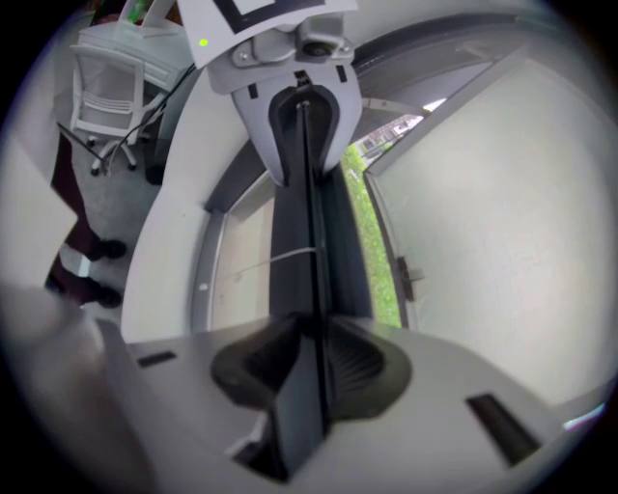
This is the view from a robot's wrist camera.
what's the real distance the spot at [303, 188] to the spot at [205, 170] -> about 0.613 meters
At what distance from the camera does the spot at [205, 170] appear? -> about 0.498 meters
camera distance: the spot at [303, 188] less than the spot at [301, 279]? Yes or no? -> no
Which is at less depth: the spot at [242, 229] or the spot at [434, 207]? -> the spot at [434, 207]
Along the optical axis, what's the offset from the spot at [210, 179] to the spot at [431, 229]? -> about -0.242 meters
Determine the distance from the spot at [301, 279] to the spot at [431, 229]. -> about 0.371 meters
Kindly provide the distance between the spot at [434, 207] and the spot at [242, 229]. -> about 0.843 meters
